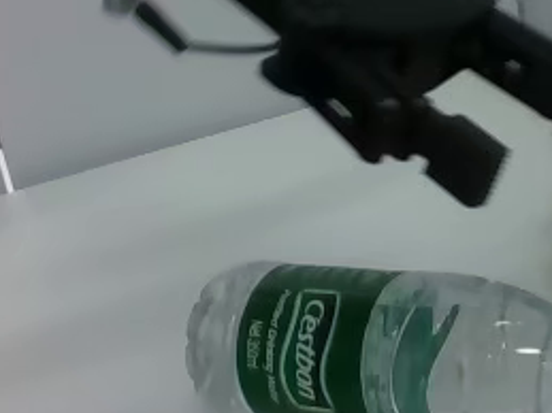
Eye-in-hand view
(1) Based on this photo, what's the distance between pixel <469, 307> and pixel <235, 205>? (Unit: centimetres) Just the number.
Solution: 35.1
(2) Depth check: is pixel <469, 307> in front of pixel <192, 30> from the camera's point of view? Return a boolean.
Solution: true
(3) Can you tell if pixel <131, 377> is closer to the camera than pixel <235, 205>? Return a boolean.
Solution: true
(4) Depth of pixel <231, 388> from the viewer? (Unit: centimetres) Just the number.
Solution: 47.7
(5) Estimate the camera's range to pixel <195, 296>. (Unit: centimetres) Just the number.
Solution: 64.0
